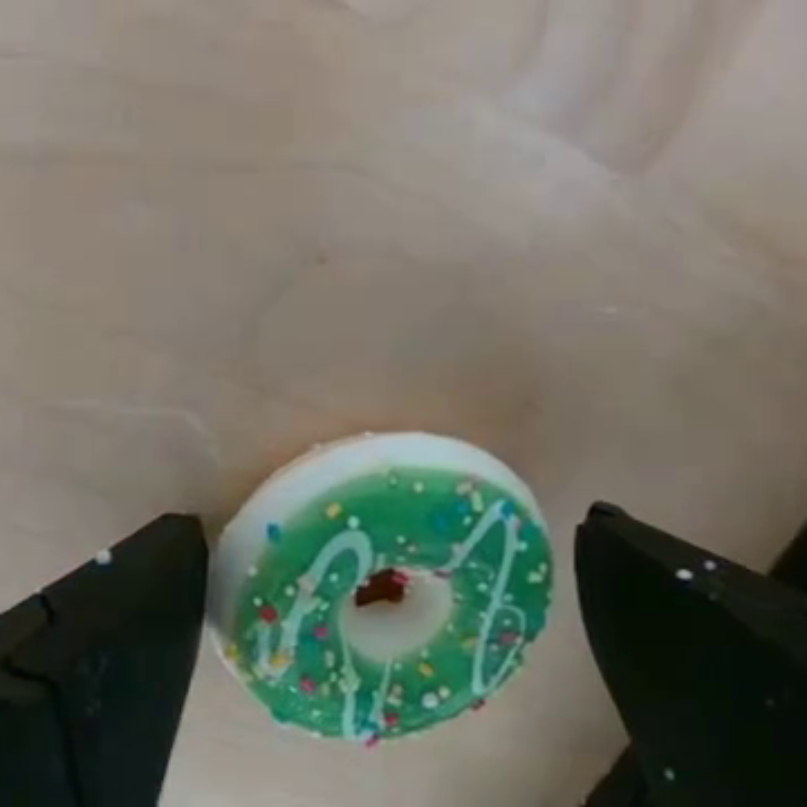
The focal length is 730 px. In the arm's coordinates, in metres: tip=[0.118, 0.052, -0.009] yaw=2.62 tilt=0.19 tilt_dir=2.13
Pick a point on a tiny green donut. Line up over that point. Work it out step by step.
Tiny green donut: at (397, 507)
Where the gripper would land: (390, 531)
Error right in the picture: about -0.003 m
Error up in the picture: about 0.012 m
Picture right, in the arm's axes = (cos(yaw), sin(yaw)) = (cos(2.62), sin(2.62)) = (-0.867, 0.498)
Picture up, in the arm's axes = (-sin(yaw), cos(yaw)) = (-0.498, -0.867)
Move = error right * picture right + error up * picture up = -0.003 * (-0.867, 0.498) + 0.012 * (-0.498, -0.867) = (-0.003, -0.012) m
New position = tip + move = (0.118, 0.052) + (-0.003, -0.012) = (0.115, 0.040) m
Length of the move = sqrt((-0.003)^2 + (-0.012)^2) = 0.012 m
Already lined up (within 0.02 m)? 0.012 < 0.02, so yes
